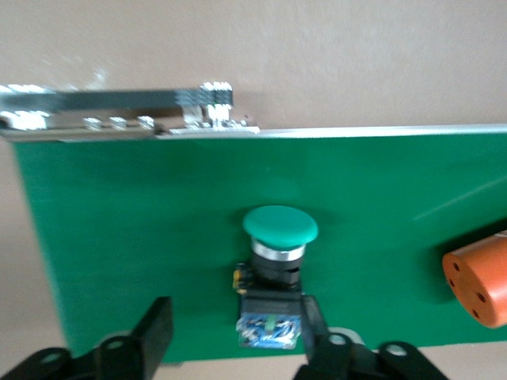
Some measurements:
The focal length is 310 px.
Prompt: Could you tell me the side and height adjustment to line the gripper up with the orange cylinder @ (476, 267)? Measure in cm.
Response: The gripper is lined up with the orange cylinder @ (476, 267) once it moves 13.3 centimeters to the right and 2.1 centimeters up.

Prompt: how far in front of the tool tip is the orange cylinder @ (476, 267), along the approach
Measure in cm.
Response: Depth-wise, along the approach, the orange cylinder @ (476, 267) lies in front of the fingers by 0.8 centimeters.

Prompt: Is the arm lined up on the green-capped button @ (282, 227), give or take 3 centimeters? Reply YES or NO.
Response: NO

